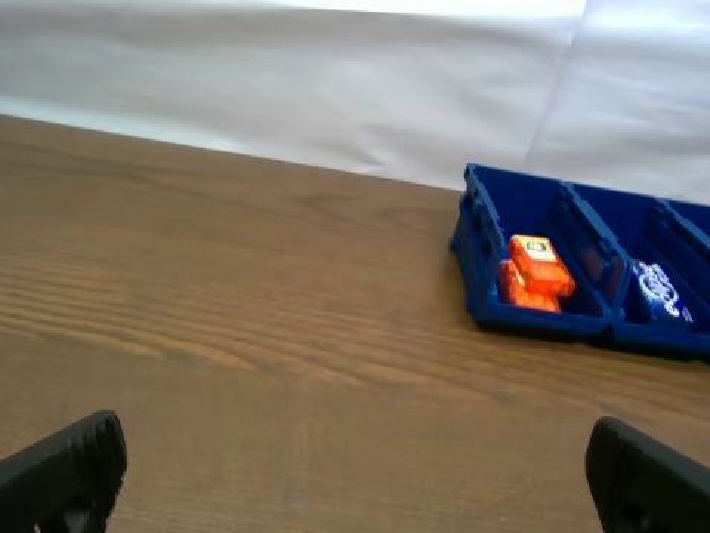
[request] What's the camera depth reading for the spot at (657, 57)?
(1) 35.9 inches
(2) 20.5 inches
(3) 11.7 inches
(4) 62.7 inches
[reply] (2)
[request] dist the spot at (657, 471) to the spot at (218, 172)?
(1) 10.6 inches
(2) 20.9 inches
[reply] (2)
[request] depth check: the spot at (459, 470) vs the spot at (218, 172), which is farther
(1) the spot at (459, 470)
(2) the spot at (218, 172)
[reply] (2)
